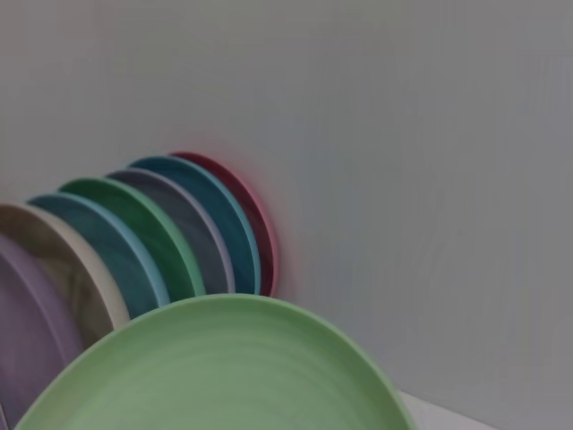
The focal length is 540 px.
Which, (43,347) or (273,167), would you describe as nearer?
(43,347)

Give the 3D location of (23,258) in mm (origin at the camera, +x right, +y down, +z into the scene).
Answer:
(-162, 25, 331)

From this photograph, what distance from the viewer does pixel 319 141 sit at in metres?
0.44

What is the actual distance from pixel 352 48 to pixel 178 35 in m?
0.17

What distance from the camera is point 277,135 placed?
0.46m

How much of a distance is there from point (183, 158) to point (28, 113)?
0.850 feet

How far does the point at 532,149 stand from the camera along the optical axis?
1.160 feet

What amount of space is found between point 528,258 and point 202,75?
303mm

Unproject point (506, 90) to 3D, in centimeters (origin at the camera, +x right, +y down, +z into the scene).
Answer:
(13.6, -8.1, 34.9)

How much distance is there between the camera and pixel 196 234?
16.55 inches

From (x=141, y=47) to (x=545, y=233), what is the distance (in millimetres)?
380

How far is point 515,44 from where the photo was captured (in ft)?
1.11

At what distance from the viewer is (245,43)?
17.40 inches

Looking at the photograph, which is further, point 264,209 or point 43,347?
point 264,209

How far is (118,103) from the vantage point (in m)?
0.55

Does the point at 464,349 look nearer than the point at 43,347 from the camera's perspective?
No

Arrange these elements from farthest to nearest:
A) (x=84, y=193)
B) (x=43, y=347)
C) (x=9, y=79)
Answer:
(x=9, y=79) > (x=84, y=193) > (x=43, y=347)

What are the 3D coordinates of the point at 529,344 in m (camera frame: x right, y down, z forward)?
(0.173, 0.094, 0.401)

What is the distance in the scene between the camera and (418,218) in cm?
41.2

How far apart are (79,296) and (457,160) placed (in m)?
0.27

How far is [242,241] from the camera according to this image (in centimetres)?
44.7

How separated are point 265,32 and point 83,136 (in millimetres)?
274

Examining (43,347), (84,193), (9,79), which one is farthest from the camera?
(9,79)
